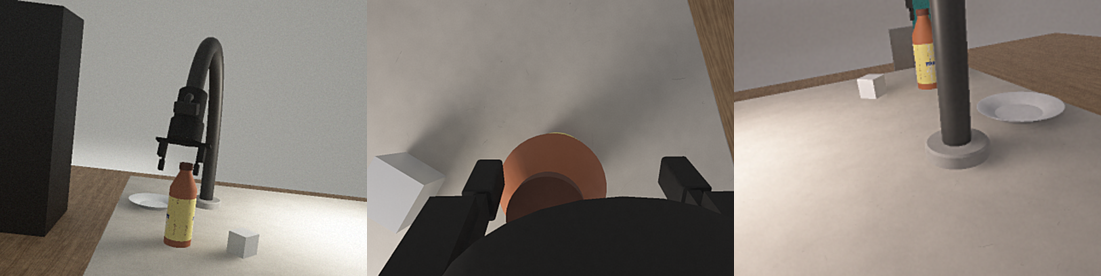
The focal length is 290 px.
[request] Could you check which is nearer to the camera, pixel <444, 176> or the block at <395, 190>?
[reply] block at <395, 190>
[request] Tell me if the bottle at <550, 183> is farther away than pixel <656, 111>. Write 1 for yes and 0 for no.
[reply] 0
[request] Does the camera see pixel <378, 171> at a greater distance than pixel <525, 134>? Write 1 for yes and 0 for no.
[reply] 0
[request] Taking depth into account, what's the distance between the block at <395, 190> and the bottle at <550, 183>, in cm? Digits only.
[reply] 18.9
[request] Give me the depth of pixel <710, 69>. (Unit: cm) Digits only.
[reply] 106.2
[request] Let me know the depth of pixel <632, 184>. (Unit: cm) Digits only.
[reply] 28.2
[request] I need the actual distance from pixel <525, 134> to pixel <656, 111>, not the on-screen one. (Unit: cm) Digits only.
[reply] 12.9
